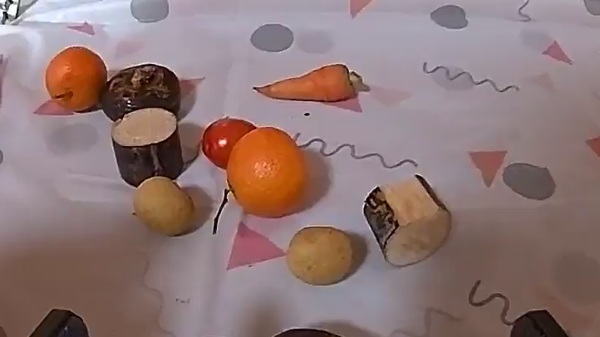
Prompt: Work out whether the tomato at x=223, y=134 or the small potato at x=320, y=254 is the more distant one.
Response: tomato

Prompt: Can you estimate how wide the small potato at x=320, y=254 actually is, in centimeters?
Response: 2.7

